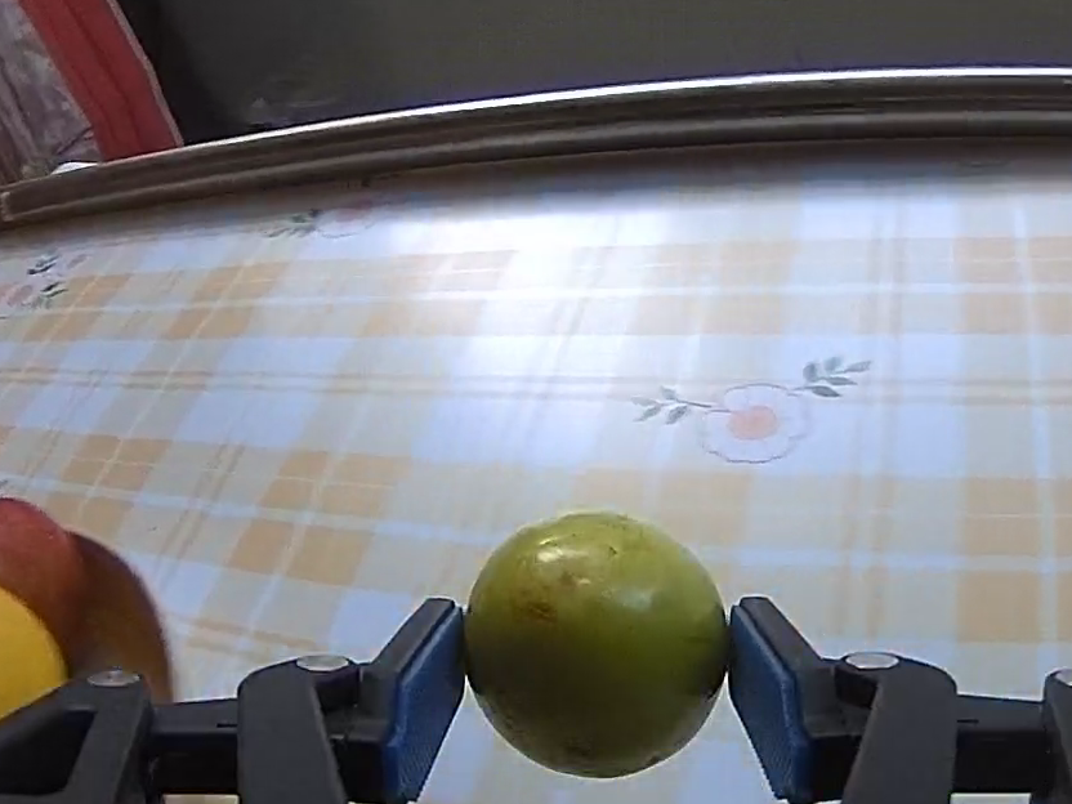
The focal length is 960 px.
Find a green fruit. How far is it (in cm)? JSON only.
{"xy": [593, 616], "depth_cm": 12.4}
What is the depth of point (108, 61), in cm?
90.7
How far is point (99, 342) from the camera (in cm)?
40.0
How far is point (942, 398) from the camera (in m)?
0.258
